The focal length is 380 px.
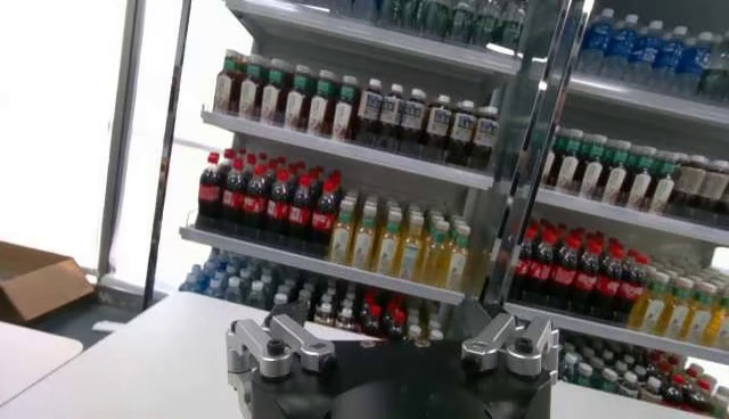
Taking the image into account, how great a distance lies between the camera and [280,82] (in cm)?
109.4

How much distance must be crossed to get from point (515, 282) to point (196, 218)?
0.991 metres

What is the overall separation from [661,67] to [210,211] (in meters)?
1.403

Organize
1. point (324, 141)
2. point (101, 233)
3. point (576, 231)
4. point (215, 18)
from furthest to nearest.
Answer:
point (101, 233), point (215, 18), point (576, 231), point (324, 141)

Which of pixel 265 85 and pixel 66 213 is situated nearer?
pixel 265 85

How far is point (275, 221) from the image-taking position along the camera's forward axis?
112.0cm

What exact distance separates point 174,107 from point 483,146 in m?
0.867

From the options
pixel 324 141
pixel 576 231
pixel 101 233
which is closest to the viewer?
pixel 324 141

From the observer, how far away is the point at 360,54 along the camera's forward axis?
4.044 feet

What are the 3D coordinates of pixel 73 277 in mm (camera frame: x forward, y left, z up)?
(1722, 1369, -299)

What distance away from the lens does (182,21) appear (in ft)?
3.113

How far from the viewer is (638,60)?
108.7 cm

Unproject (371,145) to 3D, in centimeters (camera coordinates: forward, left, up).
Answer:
(111.4, -1.2, 20.1)

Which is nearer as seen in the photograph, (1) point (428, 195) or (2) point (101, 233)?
(1) point (428, 195)

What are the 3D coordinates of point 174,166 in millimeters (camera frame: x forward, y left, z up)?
(1694, 878, 209)

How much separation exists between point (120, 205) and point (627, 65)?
2102mm

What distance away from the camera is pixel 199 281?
3.921 feet

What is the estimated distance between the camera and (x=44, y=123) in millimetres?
1702

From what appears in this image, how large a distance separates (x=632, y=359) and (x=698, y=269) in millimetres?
405

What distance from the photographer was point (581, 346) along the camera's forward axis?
129.4cm

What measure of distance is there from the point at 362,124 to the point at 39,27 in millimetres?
1603

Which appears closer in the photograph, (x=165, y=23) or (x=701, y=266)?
(x=701, y=266)

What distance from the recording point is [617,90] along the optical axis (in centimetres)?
107.4
